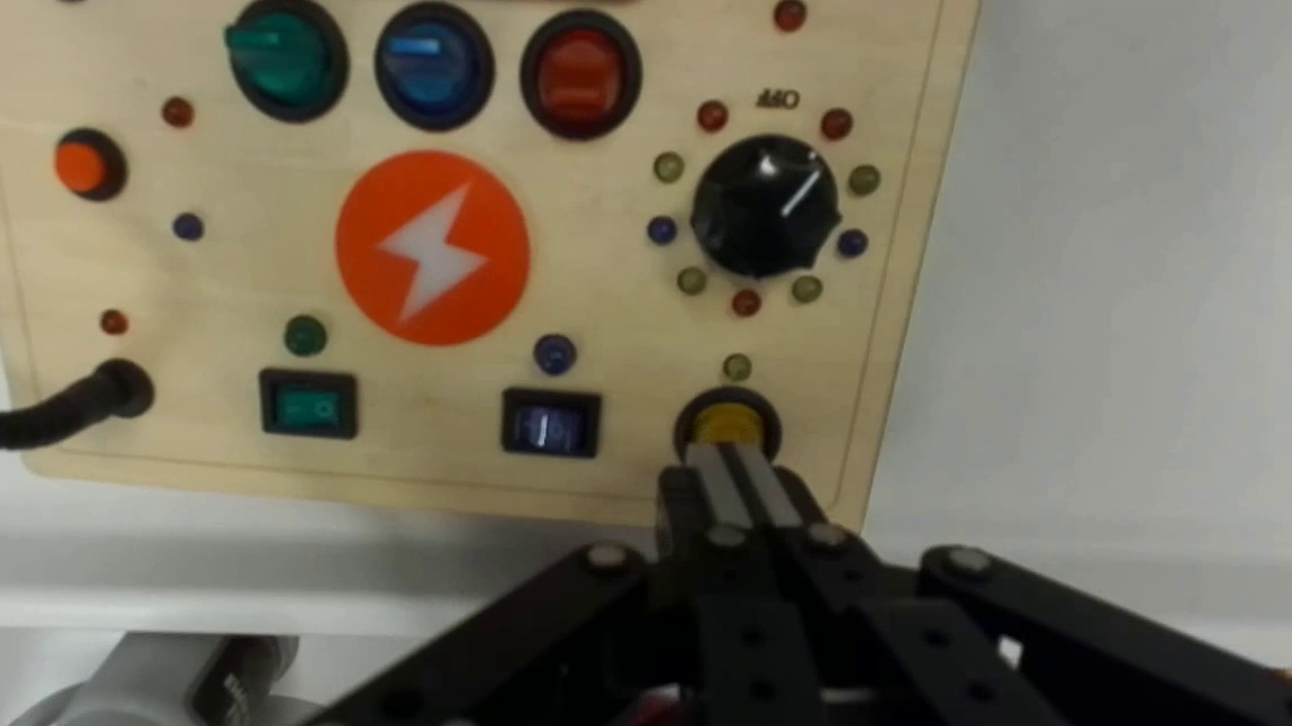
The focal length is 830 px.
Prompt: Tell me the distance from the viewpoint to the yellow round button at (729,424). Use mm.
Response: 168

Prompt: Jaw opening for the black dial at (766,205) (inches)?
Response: 1.0

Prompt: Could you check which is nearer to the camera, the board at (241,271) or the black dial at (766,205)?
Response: black dial

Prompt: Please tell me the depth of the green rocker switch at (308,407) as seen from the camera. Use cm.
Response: 18.0

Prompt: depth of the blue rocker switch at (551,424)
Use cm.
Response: 17.3

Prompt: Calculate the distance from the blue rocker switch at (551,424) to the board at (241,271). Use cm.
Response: 7.1

